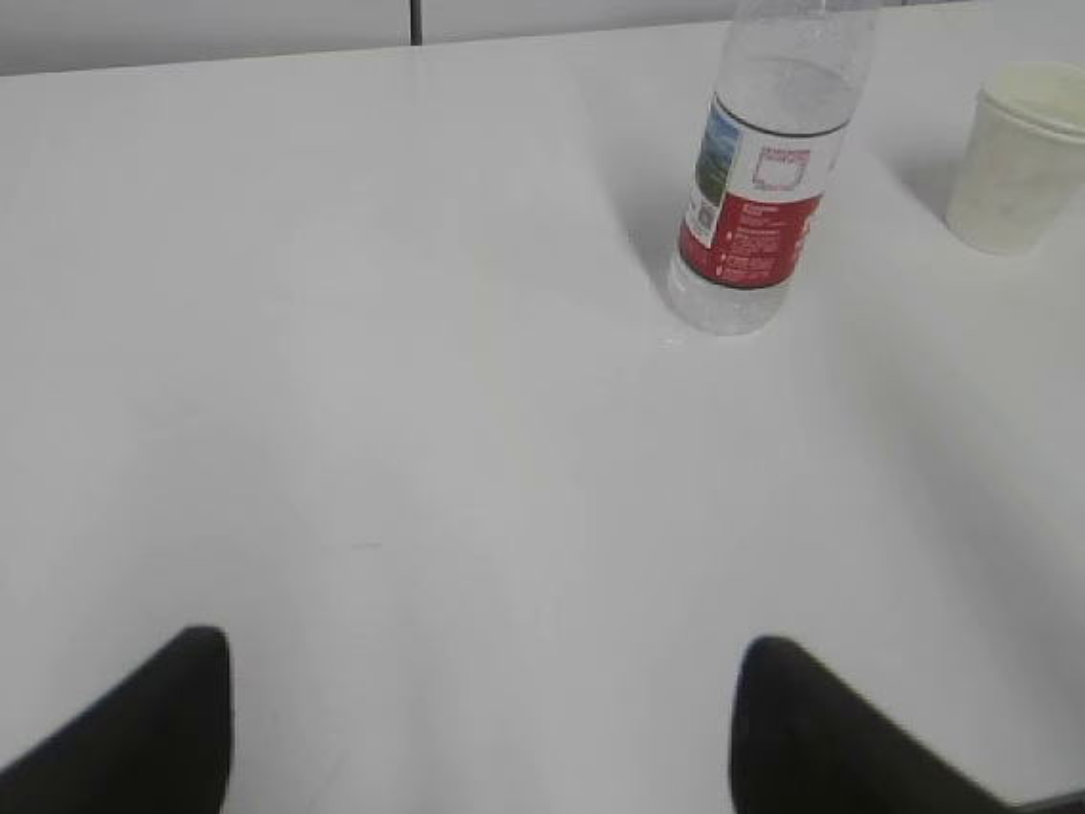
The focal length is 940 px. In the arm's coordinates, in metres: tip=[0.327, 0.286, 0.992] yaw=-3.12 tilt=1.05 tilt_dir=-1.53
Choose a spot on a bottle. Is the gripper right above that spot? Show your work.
Bottle: at (763, 182)
Where the gripper would land: below the image
Error right in the image ≈ 0.125 m
Error up in the image ≈ 0.317 m
Image right, in the arm's axes = (cos(yaw), sin(yaw)) = (cos(-3.12), sin(-3.12)) = (-1.000, -0.022)
Image up, in the arm's axes = (-sin(yaw), cos(yaw)) = (0.022, -1.000)
Move = error right × image right + error up × image up = 0.125 × (-1.000, -0.022) + 0.317 × (0.022, -1.000) = (-0.118, -0.320) m
Goal = tip + move = (0.327, 0.286) + (-0.118, -0.320) = (0.209, -0.034) m
Distance to move = √((-0.118)² + (-0.320)²) = 0.341 m
Lined up (within 0.02 m)? 0.341 ≥ 0.02, so no
